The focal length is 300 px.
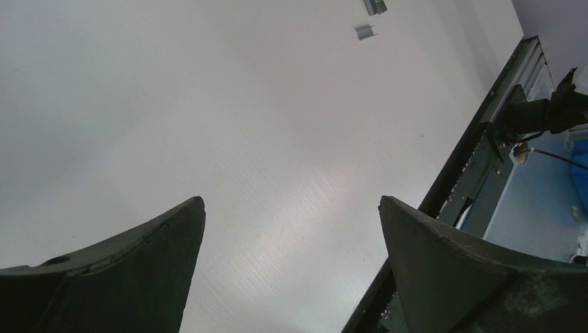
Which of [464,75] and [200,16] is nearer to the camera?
[200,16]

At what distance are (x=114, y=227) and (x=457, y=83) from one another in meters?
0.56

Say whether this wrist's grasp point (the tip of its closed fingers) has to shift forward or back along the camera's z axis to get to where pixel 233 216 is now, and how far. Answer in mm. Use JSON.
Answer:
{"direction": "forward", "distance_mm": 132}

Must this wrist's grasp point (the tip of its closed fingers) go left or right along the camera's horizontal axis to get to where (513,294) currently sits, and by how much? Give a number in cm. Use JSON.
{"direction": "right", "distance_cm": 4.5}

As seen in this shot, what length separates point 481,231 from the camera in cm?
51.9

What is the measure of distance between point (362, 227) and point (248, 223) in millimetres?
155

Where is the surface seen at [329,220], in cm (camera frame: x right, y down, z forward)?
(3.8, 5.9, 34.4)

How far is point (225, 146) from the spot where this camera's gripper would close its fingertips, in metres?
0.15

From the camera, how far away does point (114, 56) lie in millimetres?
238

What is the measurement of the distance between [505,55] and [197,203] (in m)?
0.76

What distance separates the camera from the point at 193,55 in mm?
273

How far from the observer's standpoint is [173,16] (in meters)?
0.27

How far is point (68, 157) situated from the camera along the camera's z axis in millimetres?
217

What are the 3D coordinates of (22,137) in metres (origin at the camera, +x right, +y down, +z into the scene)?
(-0.189, -0.022, 0.204)

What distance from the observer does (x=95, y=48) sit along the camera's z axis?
231mm

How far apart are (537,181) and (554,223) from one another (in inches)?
5.07

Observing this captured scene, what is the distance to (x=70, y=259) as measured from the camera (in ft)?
0.25

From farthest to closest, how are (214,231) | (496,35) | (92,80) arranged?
(496,35) > (214,231) > (92,80)

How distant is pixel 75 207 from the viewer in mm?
216

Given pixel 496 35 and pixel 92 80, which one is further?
pixel 496 35

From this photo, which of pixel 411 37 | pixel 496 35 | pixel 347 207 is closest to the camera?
pixel 347 207

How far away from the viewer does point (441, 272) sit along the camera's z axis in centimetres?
8.8

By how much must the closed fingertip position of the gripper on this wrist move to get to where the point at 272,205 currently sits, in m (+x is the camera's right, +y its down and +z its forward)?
(-0.022, 0.019, 0.156)

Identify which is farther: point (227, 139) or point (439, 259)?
point (227, 139)

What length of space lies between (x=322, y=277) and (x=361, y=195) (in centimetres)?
11.1

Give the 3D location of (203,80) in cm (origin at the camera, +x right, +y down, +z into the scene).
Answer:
(-8.6, -8.2, 27.6)

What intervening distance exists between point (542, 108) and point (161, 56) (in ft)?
2.09
